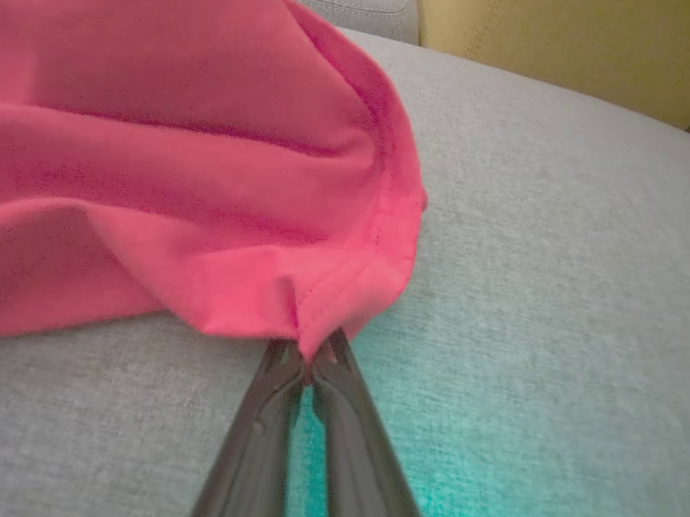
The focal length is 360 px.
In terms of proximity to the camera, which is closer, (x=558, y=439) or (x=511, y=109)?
(x=558, y=439)

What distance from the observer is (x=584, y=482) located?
0.102 metres

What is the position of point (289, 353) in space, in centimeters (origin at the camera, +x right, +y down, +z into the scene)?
(-1.3, 2.2, 8.2)

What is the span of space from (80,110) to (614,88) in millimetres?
493

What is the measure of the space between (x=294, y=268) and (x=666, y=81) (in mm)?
497

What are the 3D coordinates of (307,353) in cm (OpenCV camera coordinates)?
(-0.9, 2.2, 8.2)

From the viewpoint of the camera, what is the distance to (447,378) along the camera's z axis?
0.108 metres

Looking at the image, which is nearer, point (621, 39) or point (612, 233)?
point (612, 233)

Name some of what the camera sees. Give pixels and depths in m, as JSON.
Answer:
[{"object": "jersey", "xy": [125, 178], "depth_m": 0.091}]

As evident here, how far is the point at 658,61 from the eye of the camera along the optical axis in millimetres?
391

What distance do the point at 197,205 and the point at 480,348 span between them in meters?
0.096

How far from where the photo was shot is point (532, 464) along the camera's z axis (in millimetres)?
101

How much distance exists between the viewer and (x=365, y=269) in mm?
102

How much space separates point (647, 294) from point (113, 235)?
0.632ft

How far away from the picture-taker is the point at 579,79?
407mm

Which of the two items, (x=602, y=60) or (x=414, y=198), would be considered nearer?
(x=414, y=198)

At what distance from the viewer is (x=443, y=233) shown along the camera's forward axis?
5.68 inches

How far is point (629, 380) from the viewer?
0.126m
